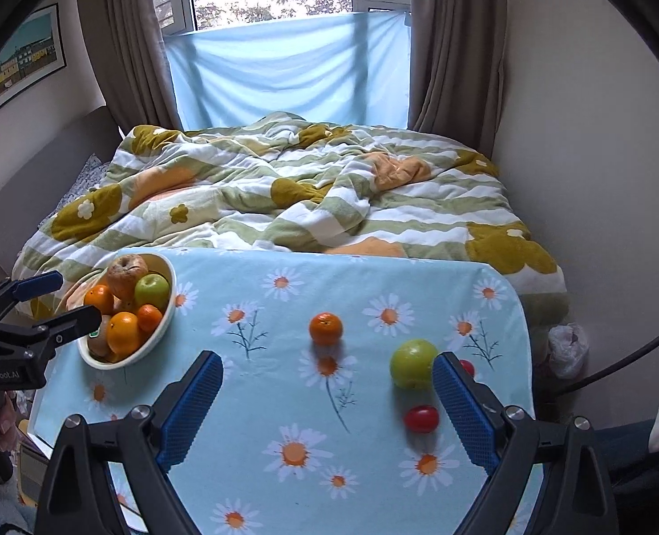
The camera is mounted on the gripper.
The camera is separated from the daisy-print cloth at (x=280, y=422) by 24.3 centimeters.
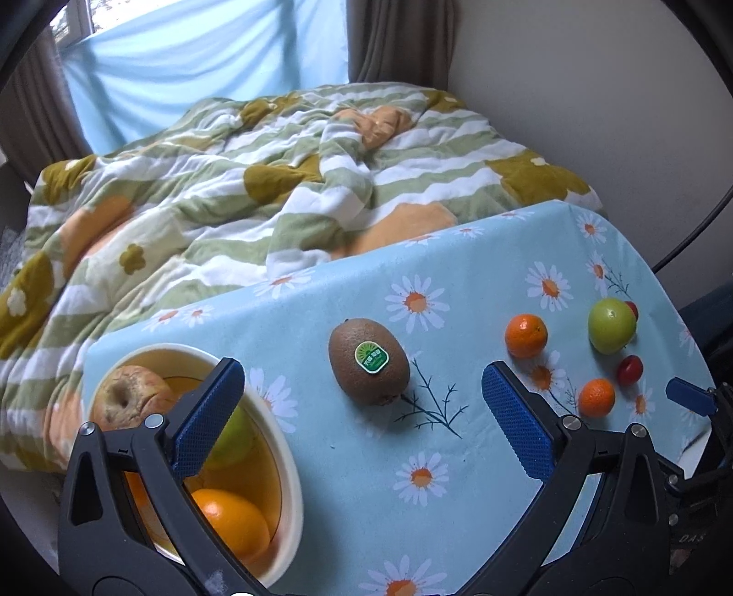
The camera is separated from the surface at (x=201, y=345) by 20.5 centimeters.
